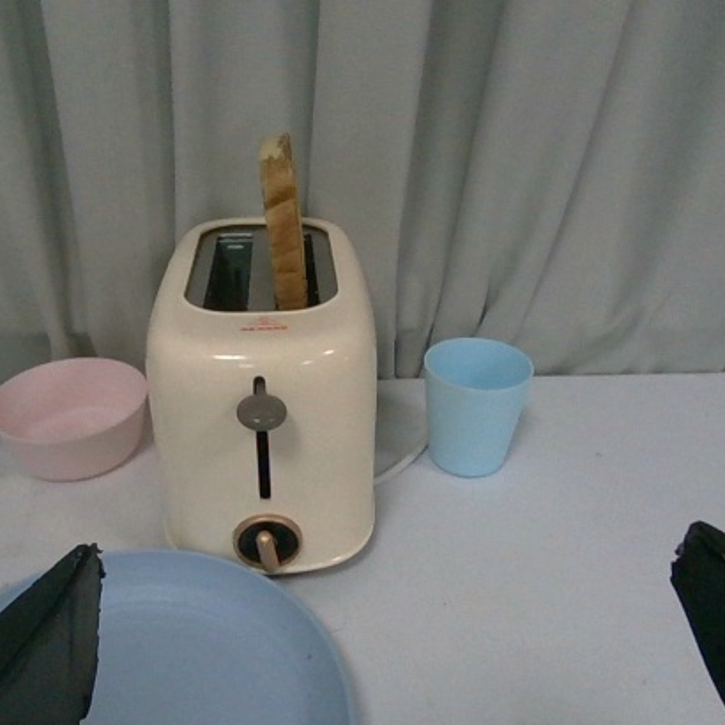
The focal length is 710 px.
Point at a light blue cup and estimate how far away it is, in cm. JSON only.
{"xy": [481, 421], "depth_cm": 48.7}
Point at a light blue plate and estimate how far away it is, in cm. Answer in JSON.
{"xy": [221, 686], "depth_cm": 37.0}
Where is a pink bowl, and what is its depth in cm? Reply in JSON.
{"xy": [68, 418], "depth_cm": 58.2}
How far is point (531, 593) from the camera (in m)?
0.432
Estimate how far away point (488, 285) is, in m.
0.579
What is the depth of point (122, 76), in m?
0.462
